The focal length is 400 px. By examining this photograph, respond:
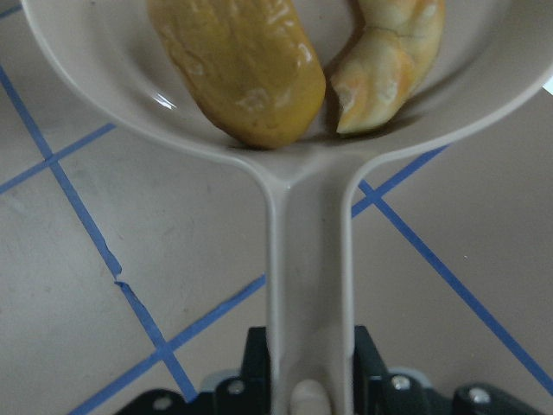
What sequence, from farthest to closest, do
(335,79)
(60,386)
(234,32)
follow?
1. (60,386)
2. (335,79)
3. (234,32)

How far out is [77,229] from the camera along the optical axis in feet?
1.28

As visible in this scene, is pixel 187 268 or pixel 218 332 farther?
pixel 187 268

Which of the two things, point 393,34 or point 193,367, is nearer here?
point 393,34

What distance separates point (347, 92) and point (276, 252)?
72 mm

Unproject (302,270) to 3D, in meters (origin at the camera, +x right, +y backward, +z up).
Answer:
(0.009, -0.137, -0.021)

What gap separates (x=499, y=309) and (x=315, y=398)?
283 millimetres

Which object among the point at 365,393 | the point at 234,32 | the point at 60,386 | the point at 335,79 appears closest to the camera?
the point at 365,393

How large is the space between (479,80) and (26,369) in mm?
394

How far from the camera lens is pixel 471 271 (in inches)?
14.26

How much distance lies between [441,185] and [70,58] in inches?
13.61

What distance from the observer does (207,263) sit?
1.222ft

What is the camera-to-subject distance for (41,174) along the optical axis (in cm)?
41.6

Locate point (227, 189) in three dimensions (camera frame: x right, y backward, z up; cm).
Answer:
(-5.0, -40.2, 1.9)

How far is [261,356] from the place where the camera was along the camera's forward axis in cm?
12.6

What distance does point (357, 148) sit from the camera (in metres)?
0.15

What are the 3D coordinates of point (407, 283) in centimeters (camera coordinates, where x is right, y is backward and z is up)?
(11.6, -36.0, -6.7)

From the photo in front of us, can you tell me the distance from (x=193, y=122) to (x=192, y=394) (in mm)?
249

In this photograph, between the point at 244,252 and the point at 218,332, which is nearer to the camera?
the point at 218,332

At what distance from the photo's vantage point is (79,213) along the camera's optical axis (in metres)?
0.40

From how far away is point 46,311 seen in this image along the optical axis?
0.36 metres

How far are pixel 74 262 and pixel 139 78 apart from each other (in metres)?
0.26

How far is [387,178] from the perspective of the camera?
40.1cm
